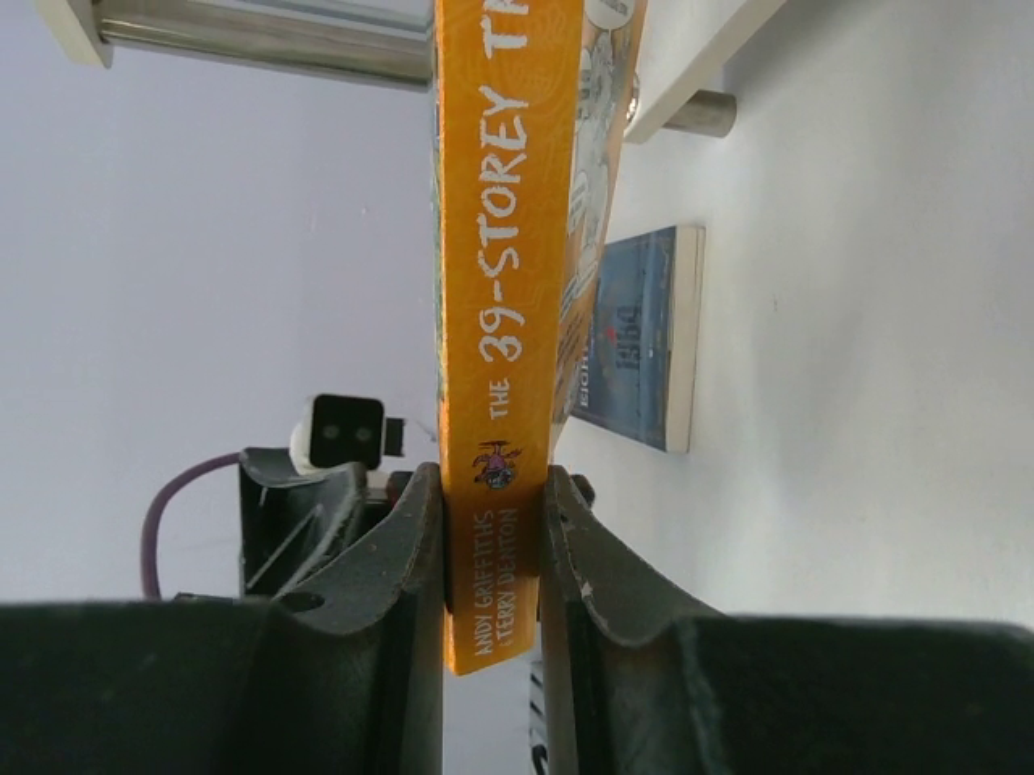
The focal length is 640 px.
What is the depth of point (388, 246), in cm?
71.8
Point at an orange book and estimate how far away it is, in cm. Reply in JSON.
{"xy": [522, 87], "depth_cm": 9.1}
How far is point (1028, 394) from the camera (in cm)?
21.0
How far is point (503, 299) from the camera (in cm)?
10.7
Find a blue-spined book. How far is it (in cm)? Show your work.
Position in the image: (637, 375)
Edges: (629, 436), (647, 235)
Size in the image = √((647 − 629)² + (436 − 235)²) = 202 px
Physical size ≈ 14.2 cm
Depth = focal length × physical size / size in the image = 640 × 14.2 / 202 = 45.0 cm
